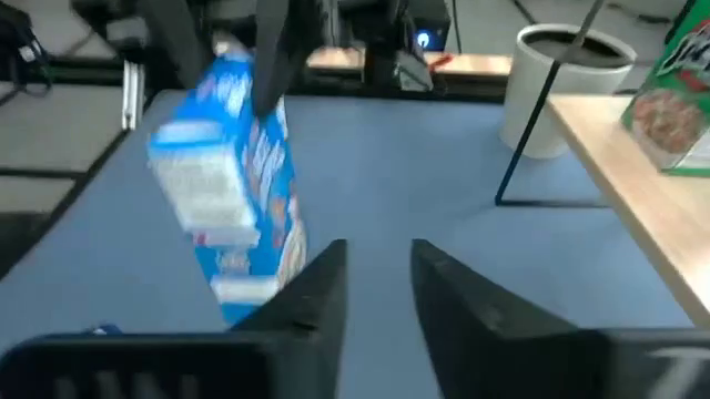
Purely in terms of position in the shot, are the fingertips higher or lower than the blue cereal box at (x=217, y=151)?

lower

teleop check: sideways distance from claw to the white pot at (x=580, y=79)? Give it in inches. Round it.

9 right

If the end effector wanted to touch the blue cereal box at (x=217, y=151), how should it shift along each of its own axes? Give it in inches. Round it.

2 left; 1 up; 2 forward

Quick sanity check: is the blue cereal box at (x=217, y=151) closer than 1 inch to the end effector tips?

no

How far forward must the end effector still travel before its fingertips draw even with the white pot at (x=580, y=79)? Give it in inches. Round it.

13

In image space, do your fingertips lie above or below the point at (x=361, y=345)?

above

